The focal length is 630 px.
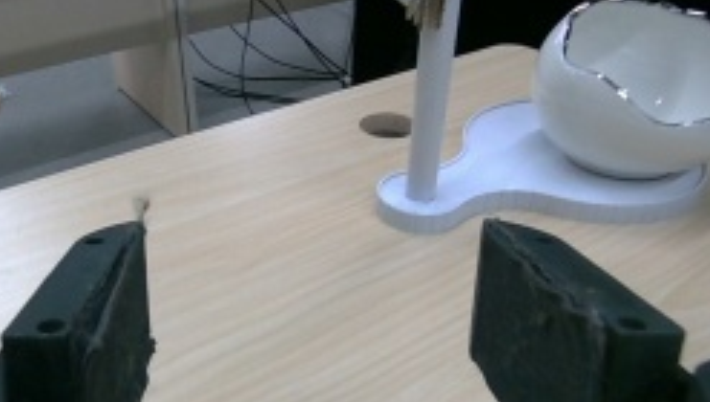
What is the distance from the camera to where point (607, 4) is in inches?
18.34

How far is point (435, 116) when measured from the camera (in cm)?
39.6

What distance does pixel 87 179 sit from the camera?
0.457 meters

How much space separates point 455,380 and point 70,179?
1.049ft

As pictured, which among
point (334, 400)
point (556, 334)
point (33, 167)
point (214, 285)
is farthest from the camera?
point (33, 167)

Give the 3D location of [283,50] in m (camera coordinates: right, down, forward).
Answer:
(-0.254, -0.520, 2.159)

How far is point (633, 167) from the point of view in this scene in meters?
0.441

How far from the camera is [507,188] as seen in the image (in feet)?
1.461

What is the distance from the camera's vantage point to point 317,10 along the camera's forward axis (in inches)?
78.48

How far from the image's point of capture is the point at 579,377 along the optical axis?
0.078 metres

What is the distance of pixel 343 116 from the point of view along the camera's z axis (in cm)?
57.1

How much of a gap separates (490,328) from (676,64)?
46.1 centimetres

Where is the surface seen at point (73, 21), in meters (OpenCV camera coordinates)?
(-0.671, -0.430, 1.420)

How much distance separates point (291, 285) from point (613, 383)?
0.999ft

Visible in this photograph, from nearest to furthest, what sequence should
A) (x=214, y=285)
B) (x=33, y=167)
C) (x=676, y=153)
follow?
(x=214, y=285) < (x=676, y=153) < (x=33, y=167)

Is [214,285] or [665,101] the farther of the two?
[665,101]

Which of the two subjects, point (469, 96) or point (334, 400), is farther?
point (469, 96)

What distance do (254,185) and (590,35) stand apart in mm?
267

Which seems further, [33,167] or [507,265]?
[33,167]

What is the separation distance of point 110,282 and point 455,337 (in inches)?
11.21

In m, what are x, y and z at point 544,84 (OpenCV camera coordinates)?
(0.127, -0.079, 0.450)

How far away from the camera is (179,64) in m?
1.654

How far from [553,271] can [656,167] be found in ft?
1.277
